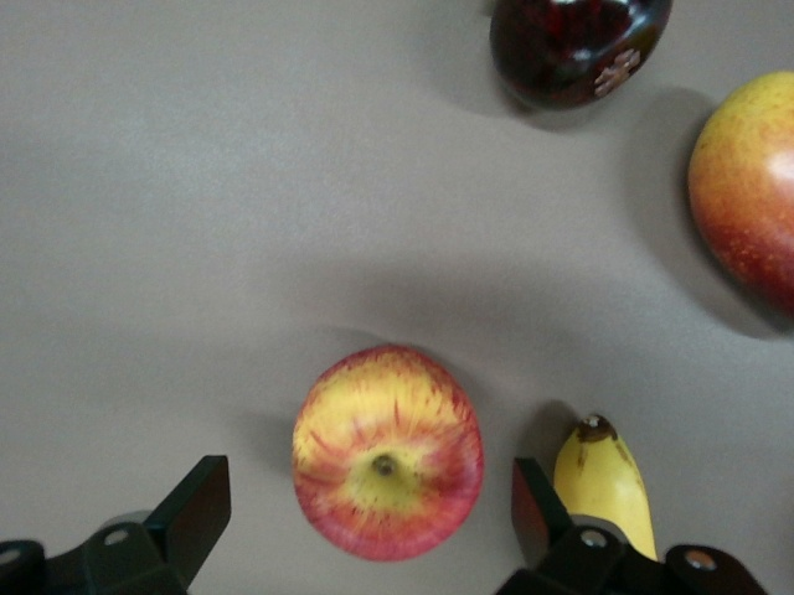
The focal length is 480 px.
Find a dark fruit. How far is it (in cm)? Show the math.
Position in the image: (573, 45)
Endpoints: (491, 55), (649, 55)
Apparent size = 649 - 491 = 158 px
True size ~ 5.4 cm
Depth = focal length * true size / apparent size = 480 * 5.4 / 158 = 16.4 cm
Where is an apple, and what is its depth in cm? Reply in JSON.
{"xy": [387, 451], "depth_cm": 16.3}
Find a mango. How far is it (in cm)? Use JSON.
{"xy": [751, 186], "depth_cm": 17.2}
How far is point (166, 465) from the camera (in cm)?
22.5
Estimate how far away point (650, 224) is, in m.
0.213
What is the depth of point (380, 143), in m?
0.208
